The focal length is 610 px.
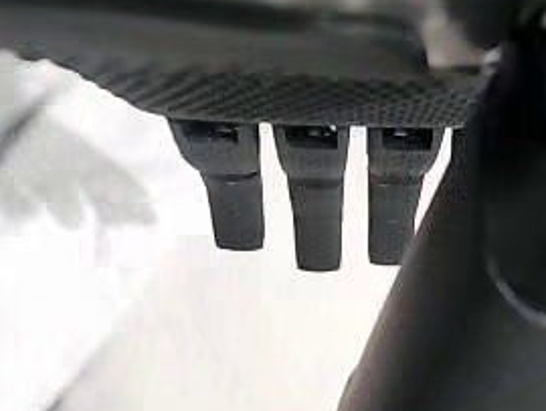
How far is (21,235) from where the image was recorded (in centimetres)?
30.6

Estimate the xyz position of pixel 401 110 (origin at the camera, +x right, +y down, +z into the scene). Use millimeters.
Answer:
(15, -11, 75)

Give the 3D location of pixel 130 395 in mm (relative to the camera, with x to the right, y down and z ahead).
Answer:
(-89, 120, 387)

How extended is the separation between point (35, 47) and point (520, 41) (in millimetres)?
47

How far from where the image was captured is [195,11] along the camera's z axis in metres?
0.06

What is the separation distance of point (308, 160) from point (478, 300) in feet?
0.29

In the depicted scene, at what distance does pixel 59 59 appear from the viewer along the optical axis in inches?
2.80

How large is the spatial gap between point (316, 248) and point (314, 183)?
0.090 feet

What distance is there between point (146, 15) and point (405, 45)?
0.02 m

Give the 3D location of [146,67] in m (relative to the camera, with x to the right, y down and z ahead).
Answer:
(-0.013, -0.014, 0.071)

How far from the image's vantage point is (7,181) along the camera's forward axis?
1.011 feet

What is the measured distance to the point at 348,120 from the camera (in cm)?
8.0

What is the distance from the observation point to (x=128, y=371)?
386mm

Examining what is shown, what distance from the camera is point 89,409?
0.39 m

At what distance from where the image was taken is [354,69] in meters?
0.07

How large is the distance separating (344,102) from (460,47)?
18 mm

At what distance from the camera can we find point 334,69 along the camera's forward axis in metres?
0.07
